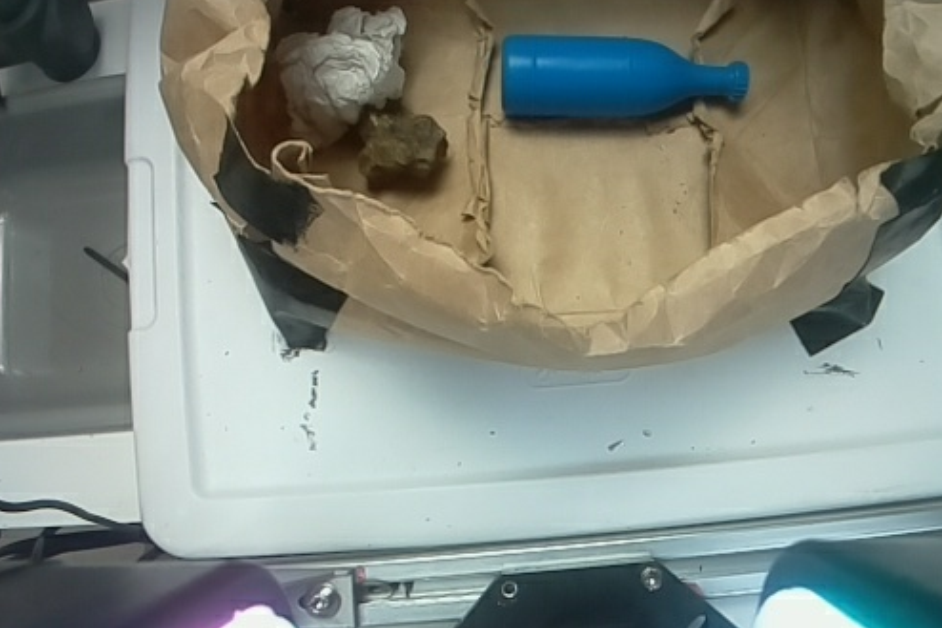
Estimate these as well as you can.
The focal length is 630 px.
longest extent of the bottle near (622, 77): 0.110 m
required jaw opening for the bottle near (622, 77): 0.035 m
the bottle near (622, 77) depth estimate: 0.266 m
